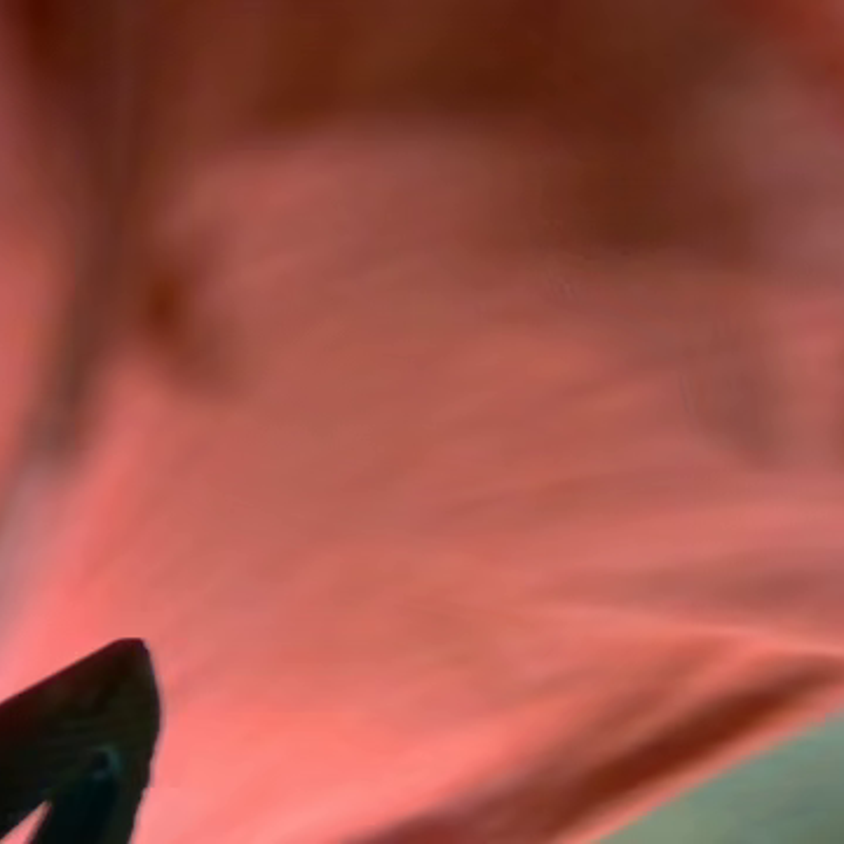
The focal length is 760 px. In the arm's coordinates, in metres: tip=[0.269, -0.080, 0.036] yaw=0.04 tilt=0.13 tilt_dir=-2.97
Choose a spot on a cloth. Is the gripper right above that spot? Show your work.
Cloth: at (559, 514)
Where the gripper would land: (554, 495)
Error right in the image: about 0.002 m
Error up in the image: about -0.004 m
Image right, in the arm's axes = (cos(yaw), sin(yaw)) = (cos(0.04), sin(0.04)) = (0.999, 0.040)
Image up, in the arm's axes = (-sin(yaw), cos(yaw)) = (-0.040, 0.999)
Move = error right * image right + error up * image up = 0.002 * (0.999, 0.040) + (-0.004) * (-0.040, 0.999) = (0.002, -0.004) m
New position = tip + move = (0.269, -0.080) + (0.002, -0.004) = (0.271, -0.084) m
Length of the move = sqrt(0.002^2 + (-0.004)^2) = 0.004 m
Lined up (within 0.02 m)? 0.004 < 0.02, so yes
